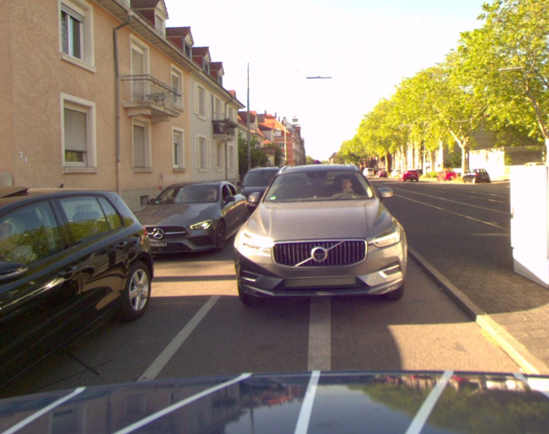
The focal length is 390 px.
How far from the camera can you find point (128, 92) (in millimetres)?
15194

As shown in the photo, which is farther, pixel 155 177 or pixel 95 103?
pixel 155 177

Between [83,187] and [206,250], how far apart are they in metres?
7.06

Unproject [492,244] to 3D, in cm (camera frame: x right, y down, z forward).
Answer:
(436, 54, 746)

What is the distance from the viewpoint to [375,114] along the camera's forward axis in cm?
7382

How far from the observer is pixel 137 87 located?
1641 centimetres

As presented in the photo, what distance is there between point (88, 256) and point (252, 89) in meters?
35.3

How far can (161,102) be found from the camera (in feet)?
51.9

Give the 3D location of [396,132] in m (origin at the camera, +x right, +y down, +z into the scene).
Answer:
(22.53, -15.35, 68.28)

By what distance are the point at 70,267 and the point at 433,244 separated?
654cm

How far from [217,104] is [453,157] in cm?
5000

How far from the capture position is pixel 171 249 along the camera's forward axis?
24.2ft

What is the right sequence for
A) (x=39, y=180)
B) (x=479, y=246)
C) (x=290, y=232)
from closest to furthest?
(x=290, y=232)
(x=479, y=246)
(x=39, y=180)

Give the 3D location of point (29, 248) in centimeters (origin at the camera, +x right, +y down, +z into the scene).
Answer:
(-188, 22, 334)

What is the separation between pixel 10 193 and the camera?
1000 centimetres

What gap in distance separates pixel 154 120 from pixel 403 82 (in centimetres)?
5193

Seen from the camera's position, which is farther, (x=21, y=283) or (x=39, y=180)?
(x=39, y=180)

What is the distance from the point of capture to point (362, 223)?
4.46 meters

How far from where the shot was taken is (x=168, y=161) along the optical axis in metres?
19.2

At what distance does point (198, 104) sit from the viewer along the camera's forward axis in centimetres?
2344

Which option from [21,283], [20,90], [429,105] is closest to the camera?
[21,283]

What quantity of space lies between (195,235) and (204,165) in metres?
18.5

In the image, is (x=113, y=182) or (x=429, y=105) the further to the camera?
(x=429, y=105)
